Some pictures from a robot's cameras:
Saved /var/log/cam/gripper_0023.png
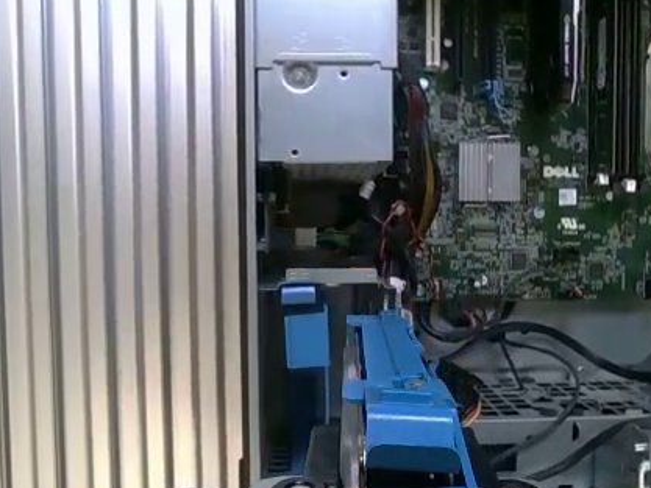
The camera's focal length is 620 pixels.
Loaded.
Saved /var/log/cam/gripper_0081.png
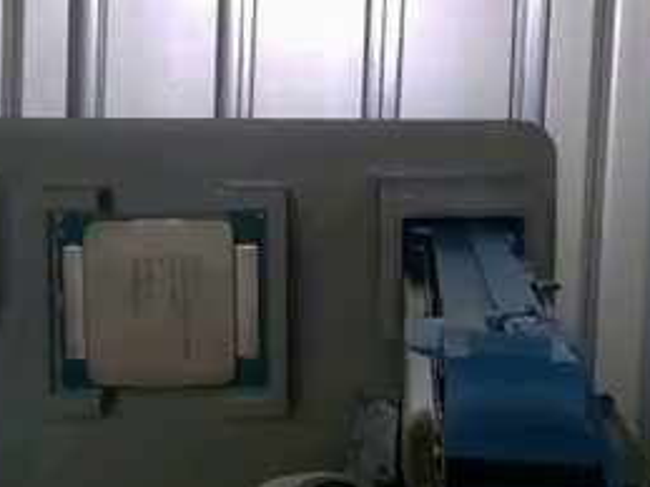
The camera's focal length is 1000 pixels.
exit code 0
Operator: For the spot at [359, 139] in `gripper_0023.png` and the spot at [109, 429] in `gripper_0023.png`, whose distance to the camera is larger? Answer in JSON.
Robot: {"estimate": "spot at [109, 429] in `gripper_0023.png`"}
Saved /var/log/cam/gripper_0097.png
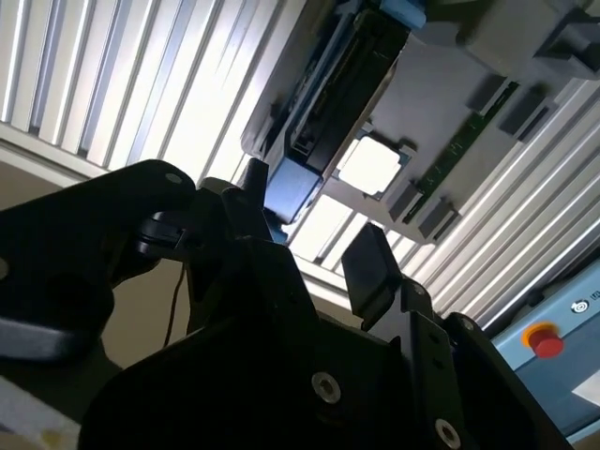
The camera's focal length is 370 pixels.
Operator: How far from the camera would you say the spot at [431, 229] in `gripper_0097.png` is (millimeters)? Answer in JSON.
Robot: {"estimate_mm": 326}
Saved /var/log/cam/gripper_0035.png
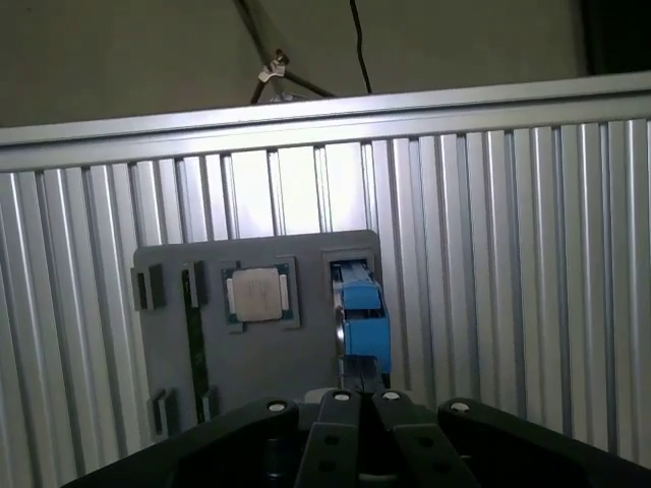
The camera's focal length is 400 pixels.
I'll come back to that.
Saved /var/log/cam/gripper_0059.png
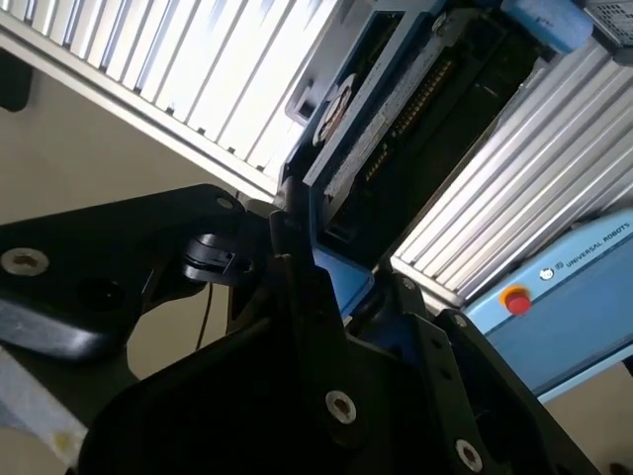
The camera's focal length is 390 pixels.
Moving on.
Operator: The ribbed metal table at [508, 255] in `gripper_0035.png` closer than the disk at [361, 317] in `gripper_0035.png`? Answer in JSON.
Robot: {"estimate": false}
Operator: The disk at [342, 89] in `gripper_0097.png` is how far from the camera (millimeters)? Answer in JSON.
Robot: {"estimate_mm": 147}
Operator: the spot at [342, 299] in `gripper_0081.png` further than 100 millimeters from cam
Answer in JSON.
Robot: {"estimate": true}
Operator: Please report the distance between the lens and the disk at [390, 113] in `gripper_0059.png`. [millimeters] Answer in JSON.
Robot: {"estimate_mm": 121}
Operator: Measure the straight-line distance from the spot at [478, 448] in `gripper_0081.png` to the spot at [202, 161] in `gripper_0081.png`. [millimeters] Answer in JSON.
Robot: {"estimate_mm": 145}
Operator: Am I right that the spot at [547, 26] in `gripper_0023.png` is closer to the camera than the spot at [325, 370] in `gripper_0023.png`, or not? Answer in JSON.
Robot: {"estimate": false}
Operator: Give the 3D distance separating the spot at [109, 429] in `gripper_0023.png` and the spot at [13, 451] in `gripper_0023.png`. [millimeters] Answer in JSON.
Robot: {"estimate_mm": 71}
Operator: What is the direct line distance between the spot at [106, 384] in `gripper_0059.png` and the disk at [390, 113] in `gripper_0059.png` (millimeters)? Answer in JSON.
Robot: {"estimate_mm": 102}
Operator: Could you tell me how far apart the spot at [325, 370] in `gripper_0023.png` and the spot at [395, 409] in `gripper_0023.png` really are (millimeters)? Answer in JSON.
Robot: {"estimate_mm": 185}
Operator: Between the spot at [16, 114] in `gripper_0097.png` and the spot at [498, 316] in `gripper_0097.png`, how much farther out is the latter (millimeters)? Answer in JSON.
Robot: {"estimate_mm": 125}
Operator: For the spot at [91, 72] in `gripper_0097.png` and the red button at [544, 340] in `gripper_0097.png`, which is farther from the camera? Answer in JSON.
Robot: {"estimate": "red button at [544, 340] in `gripper_0097.png`"}
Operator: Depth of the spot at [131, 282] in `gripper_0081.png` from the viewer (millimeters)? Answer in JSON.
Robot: {"estimate_mm": 249}
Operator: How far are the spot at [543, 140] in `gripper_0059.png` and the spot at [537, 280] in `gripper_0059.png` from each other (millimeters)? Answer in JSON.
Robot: {"estimate_mm": 176}
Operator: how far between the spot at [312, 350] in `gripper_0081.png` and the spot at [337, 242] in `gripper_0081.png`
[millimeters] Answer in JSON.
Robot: {"estimate_mm": 29}
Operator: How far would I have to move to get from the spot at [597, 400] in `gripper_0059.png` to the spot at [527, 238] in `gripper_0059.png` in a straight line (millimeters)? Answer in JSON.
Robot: {"estimate_mm": 1984}
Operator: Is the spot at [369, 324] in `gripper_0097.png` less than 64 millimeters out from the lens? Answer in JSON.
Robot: {"estimate": false}
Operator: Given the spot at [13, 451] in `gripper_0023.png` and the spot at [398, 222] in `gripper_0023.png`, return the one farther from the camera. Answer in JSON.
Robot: {"estimate": "spot at [13, 451] in `gripper_0023.png`"}
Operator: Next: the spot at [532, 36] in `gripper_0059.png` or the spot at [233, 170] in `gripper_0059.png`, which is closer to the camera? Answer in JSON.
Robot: {"estimate": "spot at [532, 36] in `gripper_0059.png`"}
